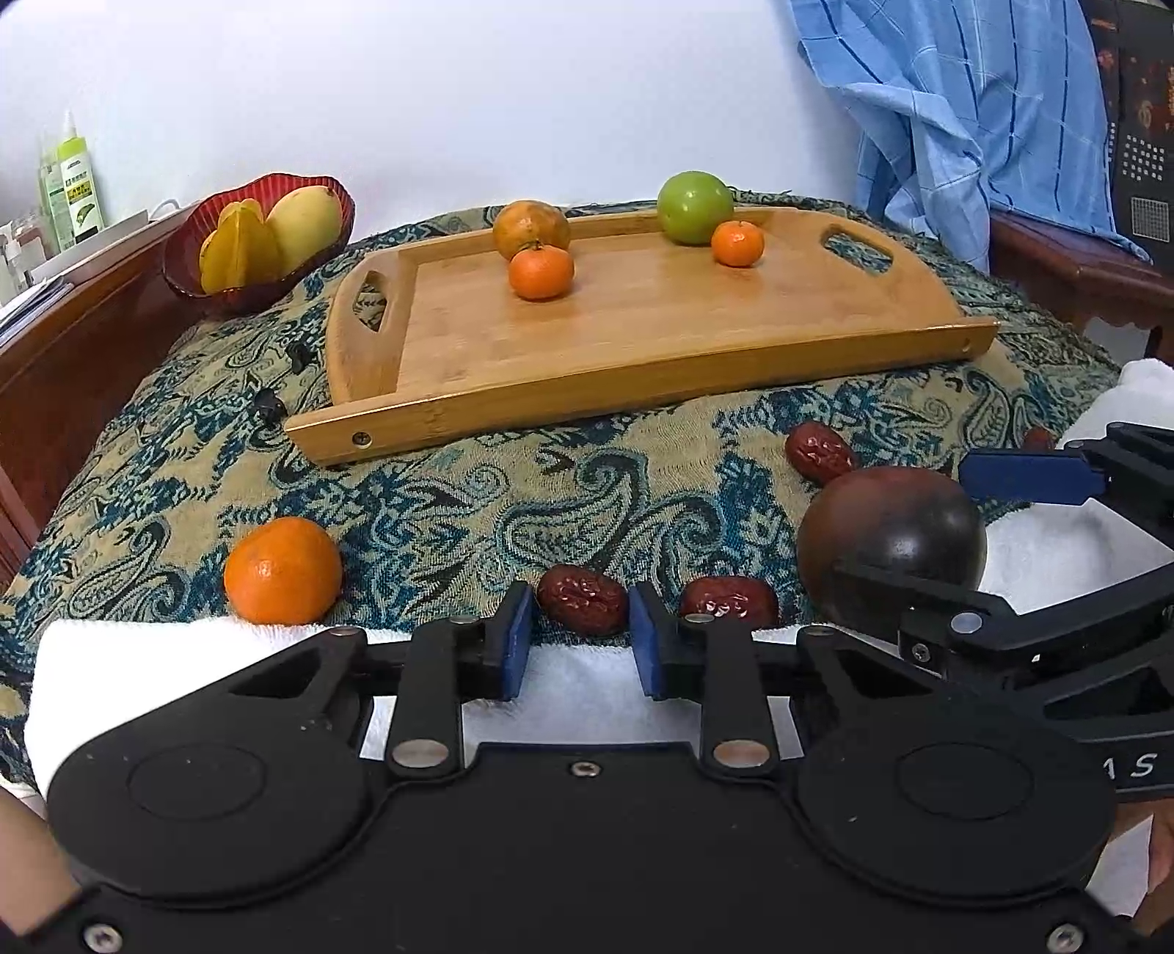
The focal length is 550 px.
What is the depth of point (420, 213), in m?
0.68
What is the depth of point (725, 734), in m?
0.06
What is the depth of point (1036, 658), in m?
0.08
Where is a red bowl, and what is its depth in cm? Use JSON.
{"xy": [181, 253], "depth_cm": 43.2}
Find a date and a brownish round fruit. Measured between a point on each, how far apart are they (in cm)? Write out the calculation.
Date: at (821, 455), depth ≈ 19.8 cm
Brownish round fruit: at (577, 597), depth ≈ 15.0 cm
Offset in the image plane ≈ 10.2 cm
Depth offset = 19.8 − 15.0 = 4.8 cm
Total distance = √(offset in the image plane² + depth offset²) = √(10.2² + 4.8²) = 11.3 cm
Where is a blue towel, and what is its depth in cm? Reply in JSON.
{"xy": [976, 104], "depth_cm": 55.7}
